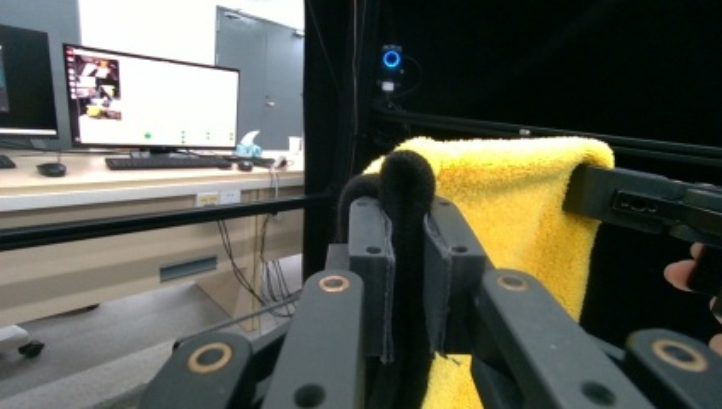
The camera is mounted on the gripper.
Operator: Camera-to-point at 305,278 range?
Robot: About 153.0 cm.
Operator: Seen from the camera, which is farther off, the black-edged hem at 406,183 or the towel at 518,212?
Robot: The towel.
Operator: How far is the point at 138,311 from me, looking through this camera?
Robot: About 172.8 cm.
